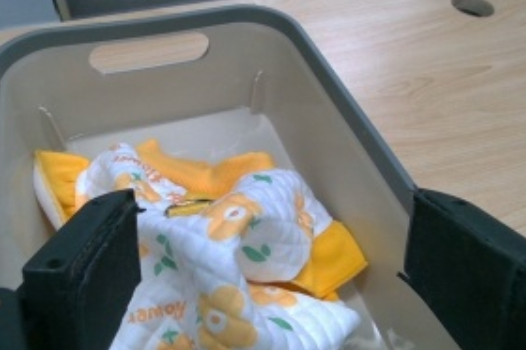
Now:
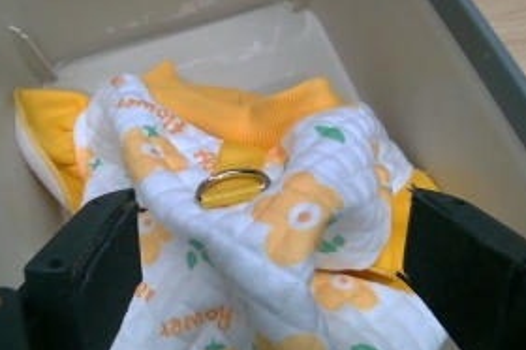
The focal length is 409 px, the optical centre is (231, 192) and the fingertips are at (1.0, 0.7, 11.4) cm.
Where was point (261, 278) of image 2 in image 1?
[203, 249]
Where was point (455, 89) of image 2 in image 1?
[352, 158]
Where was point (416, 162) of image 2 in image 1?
[335, 216]
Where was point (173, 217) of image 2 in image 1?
[148, 223]
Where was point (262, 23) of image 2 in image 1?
[227, 120]
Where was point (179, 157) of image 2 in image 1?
[155, 194]
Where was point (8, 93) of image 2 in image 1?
[31, 152]
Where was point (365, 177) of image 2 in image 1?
[284, 206]
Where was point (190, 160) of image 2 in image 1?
[163, 198]
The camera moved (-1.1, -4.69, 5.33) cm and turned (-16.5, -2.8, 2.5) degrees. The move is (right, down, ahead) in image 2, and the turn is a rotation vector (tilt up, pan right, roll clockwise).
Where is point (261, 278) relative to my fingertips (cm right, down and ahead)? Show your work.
Same point in image 1: (203, 249)
Lens distortion: small
Corrected for the turn = (203, 249) rotated by (16.5, 2.8, -2.5) degrees = (223, 131)
Shift in y = 131 - 278 = -147 px
Pixels from centre = 131 - 192 = -61 px
Depth = (focal length · move down - pixels from centre · move ahead) / shift = (409 · (-4.69) - (-61) · 5.33) / (-147) = (-1918.21 - (-325.13)) / (-147) = -1593.08 / (-147) = 10.8 cm
Right of the camera = (x - centre x) · depth / focal length = (261 - 231) · 10.8 / 409 = 0.8 cm
Down from the camera = (y - centre y) · depth / focal length = (278 - 192) · 10.8 / 409 = 2.3 cm
Offset = (right, down, depth) - fingertips = (0.8, 2.3, 10.8) - (1.0, 0.7, 11.4) = (-0.2, 1.6, -0.6) cm
Would closing now pinch that exact spot? maybe
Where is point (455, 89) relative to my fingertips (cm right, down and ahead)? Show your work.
Same point in image 1: (352, 158)
Lens distortion: small
Corrected for the turn = (352, 158) rotated by (16.5, 2.8, -2.5) degrees = (379, 25)
Shift in x = 379 - 455 = -76 px
Pixels from centre = 379 - 231 = 148 px
Depth = (focal length · move right - pixels from centre · move ahead) / shift = (409 · (-1.1) - 148 · 5.33) / (-76) = (-449.9 - 788.84) / (-76) = -1238.74 / (-76) = 16.3 cm
Right of the camera = (x - centre x) · depth / focal length = (455 - 231) · 16.3 / 409 = 8.9 cm
Down from the camera = (y - centre y) · depth / focal length = (89 - 192) · 16.3 / 409 = -4.1 cm
Offset = (right, down, depth) - fingertips = (8.9, -4.1, 16.3) - (1.0, 0.7, 11.4) = (7.9, -4.8, 4.9) cm
Would closing now pinch that exact spot? no
